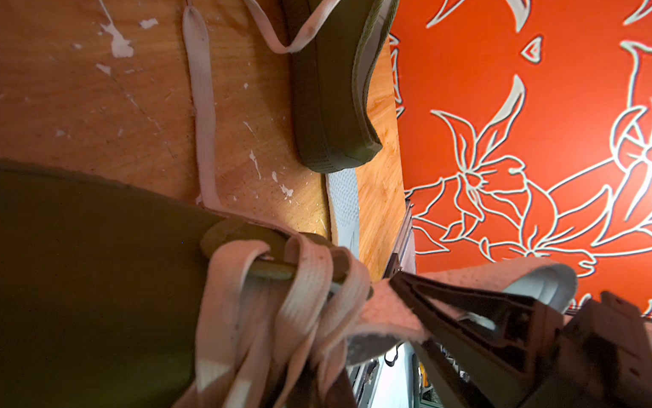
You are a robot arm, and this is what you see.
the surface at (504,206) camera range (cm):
68.3
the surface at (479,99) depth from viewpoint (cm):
61.8
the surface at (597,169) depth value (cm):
58.3
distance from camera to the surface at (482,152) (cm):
65.5
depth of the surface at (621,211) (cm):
59.3
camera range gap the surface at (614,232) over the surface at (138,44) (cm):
47.6
